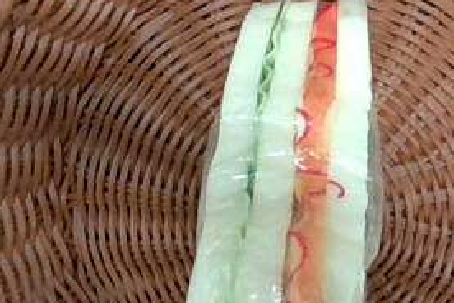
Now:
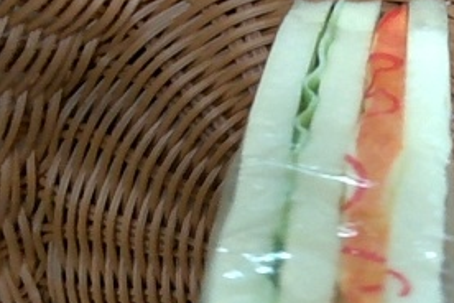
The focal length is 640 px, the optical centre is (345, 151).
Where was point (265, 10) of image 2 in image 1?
[232, 13]
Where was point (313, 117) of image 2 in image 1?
[271, 84]
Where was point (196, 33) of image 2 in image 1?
[180, 34]
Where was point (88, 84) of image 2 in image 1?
[98, 80]
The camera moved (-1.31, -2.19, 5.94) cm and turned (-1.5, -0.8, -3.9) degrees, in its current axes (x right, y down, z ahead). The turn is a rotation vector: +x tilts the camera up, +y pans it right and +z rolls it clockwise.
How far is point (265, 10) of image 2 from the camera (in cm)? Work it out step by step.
In image 1: (232, 13)
Lens distortion: small
Without the rotation = (232, 13) rotated by (1.5, 0.8, 3.9) degrees = (251, -11)
Disparity in y = -11 − 10 = -21 px
Pixels from centre = -11 − 151 = -162 px
Depth = (focal length × move down − pixels from centre × move ahead) ÷ disparity = (640 × (-2.19) − (-162) × 5.94) ÷ (-21) = (-1401.6 − (-962.28)) ÷ (-21) = -439.32 ÷ (-21) = 20.9 cm
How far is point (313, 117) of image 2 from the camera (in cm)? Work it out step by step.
In image 1: (271, 84)
Lens distortion: small
Without the rotation = (271, 84) rotated by (1.5, 0.8, 3.9) degrees = (285, 63)
Disparity in y = 63 − 117 = -54 px
Pixels from centre = 63 − 151 = -88 px
Depth = (focal length × move down − pixels from centre × move ahead) ÷ disparity = (640 × (-2.19) − (-88) × 5.94) ÷ (-54) = (-1401.6 − (-522.72)) ÷ (-54) = -878.88 ÷ (-54) = 16.3 cm
